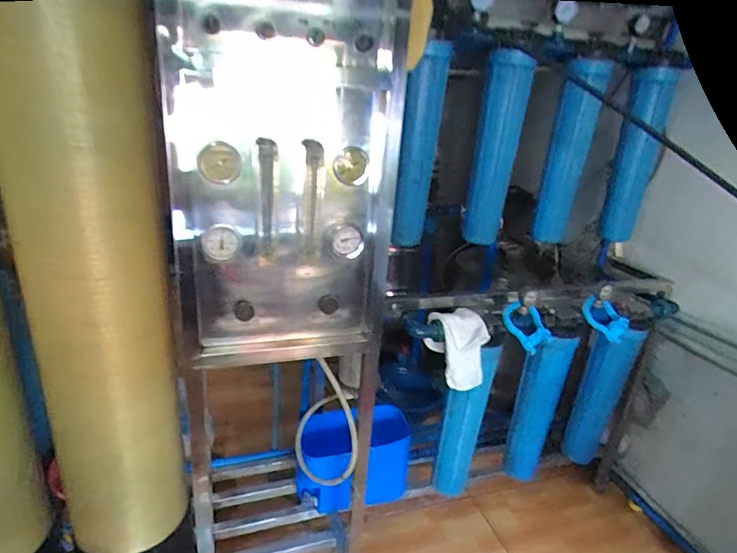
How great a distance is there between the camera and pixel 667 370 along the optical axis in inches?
66.67

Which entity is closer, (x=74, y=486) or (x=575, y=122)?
(x=74, y=486)

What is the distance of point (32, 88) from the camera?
672mm

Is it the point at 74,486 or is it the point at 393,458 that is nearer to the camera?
the point at 74,486

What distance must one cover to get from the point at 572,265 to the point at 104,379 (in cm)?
175.2

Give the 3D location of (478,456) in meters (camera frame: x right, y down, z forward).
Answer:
(0.473, 0.773, 2.009)

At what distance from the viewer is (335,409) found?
149.8 cm

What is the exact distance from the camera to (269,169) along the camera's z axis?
79.8 cm

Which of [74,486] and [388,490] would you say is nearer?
[74,486]

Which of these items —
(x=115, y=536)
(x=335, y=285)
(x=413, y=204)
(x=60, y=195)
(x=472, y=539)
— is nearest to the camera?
(x=60, y=195)

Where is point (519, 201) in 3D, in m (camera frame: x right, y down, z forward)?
(0.614, -0.304, 1.903)

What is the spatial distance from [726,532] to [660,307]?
0.842 metres

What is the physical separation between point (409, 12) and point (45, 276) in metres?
0.796

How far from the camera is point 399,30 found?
80.7 centimetres

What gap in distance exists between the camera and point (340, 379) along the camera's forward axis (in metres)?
1.287

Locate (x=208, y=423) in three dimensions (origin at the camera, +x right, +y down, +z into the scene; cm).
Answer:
(-59.8, 54.8, 174.8)

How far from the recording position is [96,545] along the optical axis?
1.053 metres

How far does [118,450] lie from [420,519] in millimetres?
1126

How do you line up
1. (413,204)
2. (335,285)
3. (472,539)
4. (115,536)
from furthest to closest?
(472,539) > (413,204) > (115,536) > (335,285)

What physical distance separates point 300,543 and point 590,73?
1.587 metres

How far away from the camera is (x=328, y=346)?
961 mm

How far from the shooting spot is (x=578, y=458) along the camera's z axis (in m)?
1.592

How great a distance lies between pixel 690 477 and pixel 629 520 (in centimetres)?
28.0
